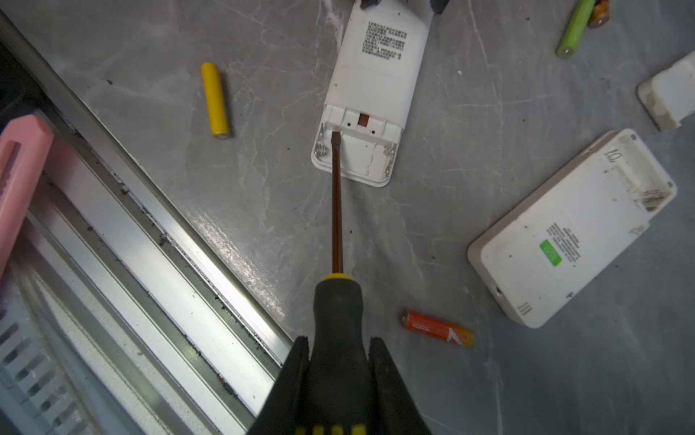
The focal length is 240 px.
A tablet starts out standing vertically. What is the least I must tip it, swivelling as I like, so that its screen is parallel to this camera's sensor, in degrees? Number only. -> 84
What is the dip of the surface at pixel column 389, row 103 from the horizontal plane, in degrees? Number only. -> 4
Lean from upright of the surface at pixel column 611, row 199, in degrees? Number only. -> 90
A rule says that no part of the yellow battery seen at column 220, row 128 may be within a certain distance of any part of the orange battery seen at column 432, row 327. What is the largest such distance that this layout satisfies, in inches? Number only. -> 6.0
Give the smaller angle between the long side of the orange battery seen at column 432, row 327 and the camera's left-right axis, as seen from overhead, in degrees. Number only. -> 15
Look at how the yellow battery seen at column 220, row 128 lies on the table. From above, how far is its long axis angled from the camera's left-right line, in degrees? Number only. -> 78
